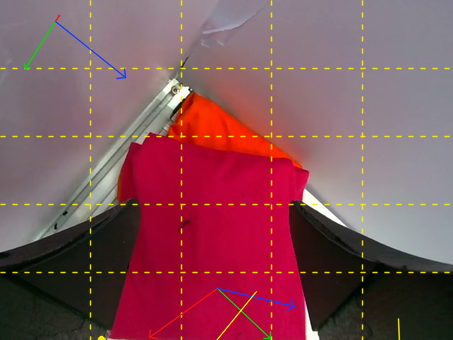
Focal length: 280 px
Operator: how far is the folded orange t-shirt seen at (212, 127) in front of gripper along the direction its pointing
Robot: 191 mm
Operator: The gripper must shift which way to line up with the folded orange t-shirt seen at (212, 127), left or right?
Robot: Left
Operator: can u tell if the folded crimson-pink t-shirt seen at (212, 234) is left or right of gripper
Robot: Left
